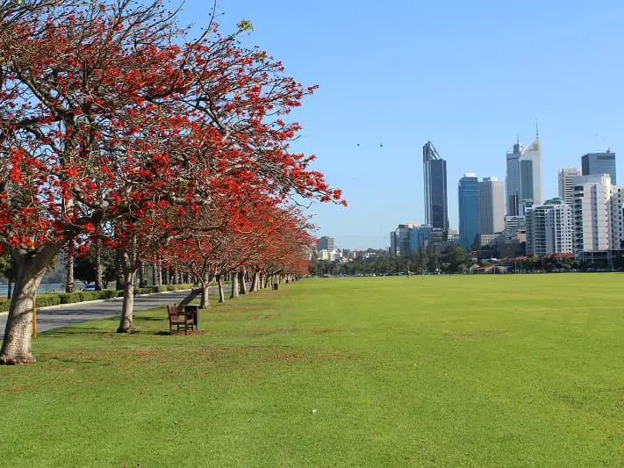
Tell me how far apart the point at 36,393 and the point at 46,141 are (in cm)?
504

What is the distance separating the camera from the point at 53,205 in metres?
11.3

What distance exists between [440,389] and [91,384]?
5630 mm

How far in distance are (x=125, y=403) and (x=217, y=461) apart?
326 centimetres

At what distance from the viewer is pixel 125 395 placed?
1011 cm

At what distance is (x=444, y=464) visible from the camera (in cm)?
658

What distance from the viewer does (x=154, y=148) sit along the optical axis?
12.4 metres

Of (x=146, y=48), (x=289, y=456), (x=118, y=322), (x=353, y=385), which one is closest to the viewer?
(x=289, y=456)

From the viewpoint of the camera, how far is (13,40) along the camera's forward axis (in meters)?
11.1

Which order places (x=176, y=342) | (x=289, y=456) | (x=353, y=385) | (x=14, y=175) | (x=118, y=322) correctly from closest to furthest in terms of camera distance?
(x=289, y=456)
(x=14, y=175)
(x=353, y=385)
(x=176, y=342)
(x=118, y=322)

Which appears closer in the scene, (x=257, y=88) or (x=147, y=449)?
(x=147, y=449)

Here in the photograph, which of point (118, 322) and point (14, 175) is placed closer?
point (14, 175)

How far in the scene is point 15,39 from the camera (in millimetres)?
11241

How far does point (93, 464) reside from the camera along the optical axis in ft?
22.1

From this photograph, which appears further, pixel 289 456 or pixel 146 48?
pixel 146 48

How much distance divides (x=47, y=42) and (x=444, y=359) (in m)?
9.24

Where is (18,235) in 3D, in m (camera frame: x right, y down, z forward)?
(-4.94, 0.03, 11.51)

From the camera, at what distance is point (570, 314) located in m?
25.1

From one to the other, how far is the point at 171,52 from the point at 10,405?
7.06m

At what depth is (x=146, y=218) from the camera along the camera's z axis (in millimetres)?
13836

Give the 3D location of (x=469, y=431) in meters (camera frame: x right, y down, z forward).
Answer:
(1.77, 2.23, 7.69)

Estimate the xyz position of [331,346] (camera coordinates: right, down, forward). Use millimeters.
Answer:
(452, 2631, 15951)

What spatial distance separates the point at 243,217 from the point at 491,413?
793cm
